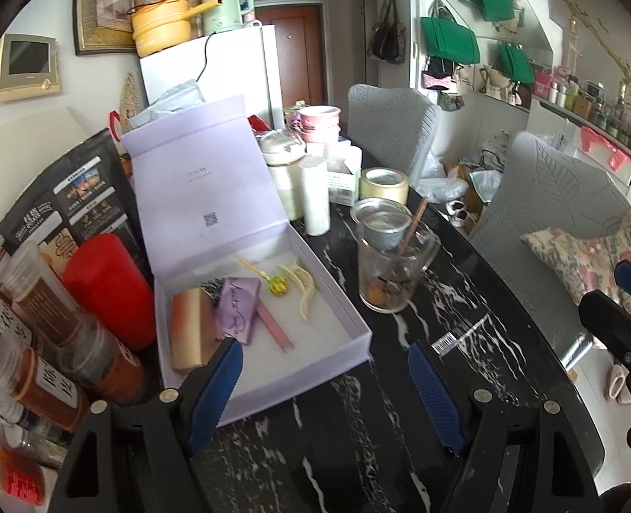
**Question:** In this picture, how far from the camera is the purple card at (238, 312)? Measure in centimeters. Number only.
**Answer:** 31.9

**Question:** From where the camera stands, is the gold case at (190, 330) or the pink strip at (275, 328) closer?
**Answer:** gold case

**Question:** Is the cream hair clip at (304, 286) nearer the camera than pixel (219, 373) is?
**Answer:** Nope.

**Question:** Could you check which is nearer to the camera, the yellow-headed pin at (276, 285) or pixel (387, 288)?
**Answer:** pixel (387, 288)

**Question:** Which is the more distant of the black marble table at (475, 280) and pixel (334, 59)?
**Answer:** pixel (334, 59)

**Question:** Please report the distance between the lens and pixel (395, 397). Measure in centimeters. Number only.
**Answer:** 25.2

